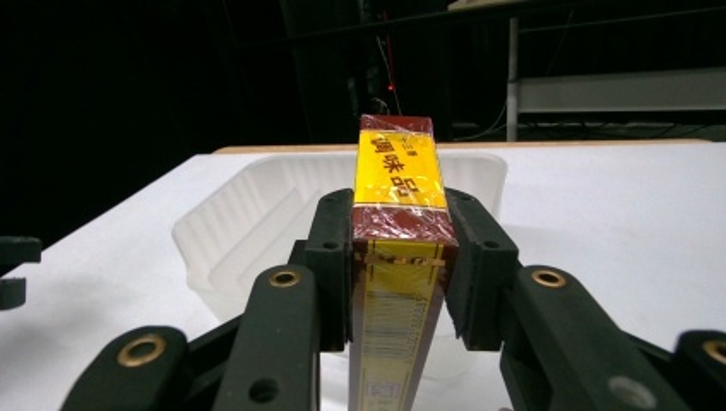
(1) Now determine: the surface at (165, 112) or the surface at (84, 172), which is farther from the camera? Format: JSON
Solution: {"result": "surface at (165, 112)"}
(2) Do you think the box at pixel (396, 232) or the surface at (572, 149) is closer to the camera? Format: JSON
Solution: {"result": "box at pixel (396, 232)"}
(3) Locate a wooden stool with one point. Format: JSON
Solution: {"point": null}
